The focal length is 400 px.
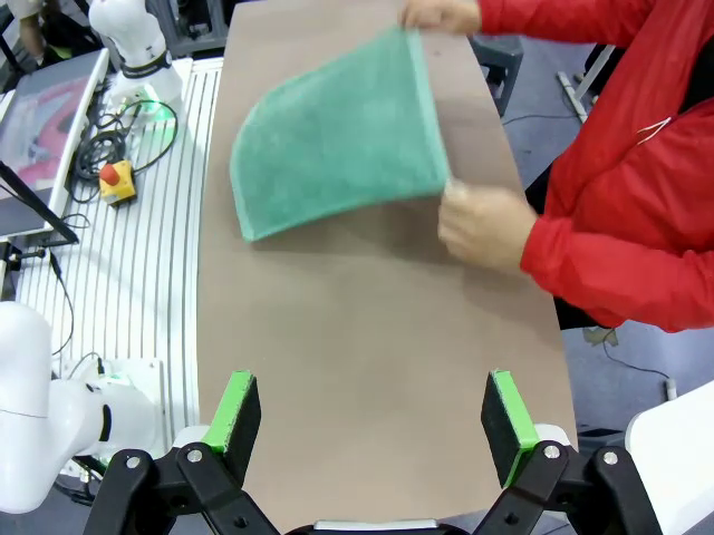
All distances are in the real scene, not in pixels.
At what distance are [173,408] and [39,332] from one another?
0.375 metres

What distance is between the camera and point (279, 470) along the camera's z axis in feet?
1.755

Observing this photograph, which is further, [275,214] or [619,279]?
[275,214]

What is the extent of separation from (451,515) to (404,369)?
244 mm

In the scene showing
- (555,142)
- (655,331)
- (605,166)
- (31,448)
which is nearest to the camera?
(31,448)

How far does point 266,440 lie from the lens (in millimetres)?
549

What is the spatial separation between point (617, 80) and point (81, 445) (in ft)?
3.083

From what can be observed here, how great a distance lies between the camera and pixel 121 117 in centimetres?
84.3

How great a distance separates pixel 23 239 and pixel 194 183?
0.460m

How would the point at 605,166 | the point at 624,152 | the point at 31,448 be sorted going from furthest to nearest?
the point at 605,166 → the point at 624,152 → the point at 31,448

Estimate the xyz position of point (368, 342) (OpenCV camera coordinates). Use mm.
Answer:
(15, 99, 613)

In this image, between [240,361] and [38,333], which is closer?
[38,333]

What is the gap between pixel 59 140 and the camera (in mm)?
785

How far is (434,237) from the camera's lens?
0.682 meters

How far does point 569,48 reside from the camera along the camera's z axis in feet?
7.564

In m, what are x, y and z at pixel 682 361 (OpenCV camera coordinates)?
(1.664, 0.432, 1.577)

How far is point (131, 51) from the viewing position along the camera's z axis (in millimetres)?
706

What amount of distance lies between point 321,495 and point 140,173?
0.793 m

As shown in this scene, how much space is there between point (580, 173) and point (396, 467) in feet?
1.823

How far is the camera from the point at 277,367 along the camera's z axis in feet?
1.929

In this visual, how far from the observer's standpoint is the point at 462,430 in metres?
0.577

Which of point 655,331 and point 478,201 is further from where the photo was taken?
point 655,331

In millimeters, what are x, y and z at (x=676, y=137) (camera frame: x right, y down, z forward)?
(410, -181, 384)
